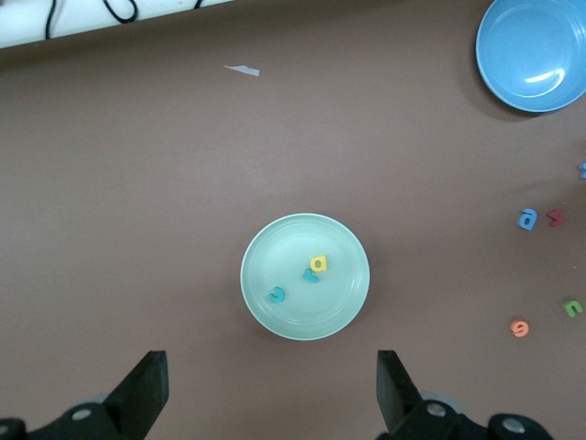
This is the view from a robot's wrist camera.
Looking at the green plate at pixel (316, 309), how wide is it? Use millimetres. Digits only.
196
